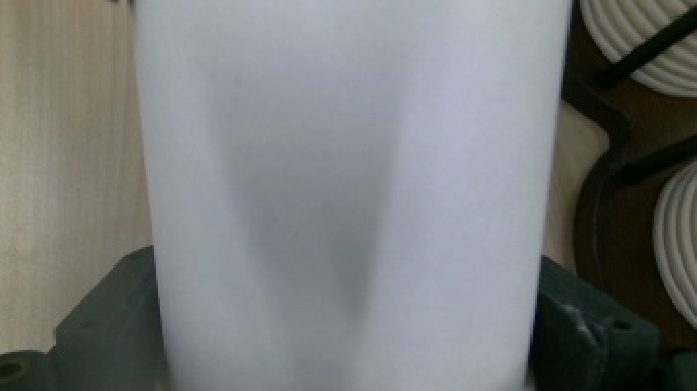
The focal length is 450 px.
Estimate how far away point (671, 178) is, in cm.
15.9
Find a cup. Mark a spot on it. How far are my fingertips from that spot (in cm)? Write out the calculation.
Where the fingertips would meet: at (324, 268), depth ≈ 11.2 cm
Cup: at (348, 202), depth ≈ 5.5 cm
Forward = object depth − fingertip depth = 5.5 − 11.2 = -5.7 cm
Right of the fingertips ≈ -0.2 cm
Down from the fingertips ≈ -1.1 cm
Distance = √(forward² + right² + down²) = √((-5.7)² + (-0.2)² + (-1.1)²) = 5.8 cm
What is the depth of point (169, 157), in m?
0.061
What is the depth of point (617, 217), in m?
0.156
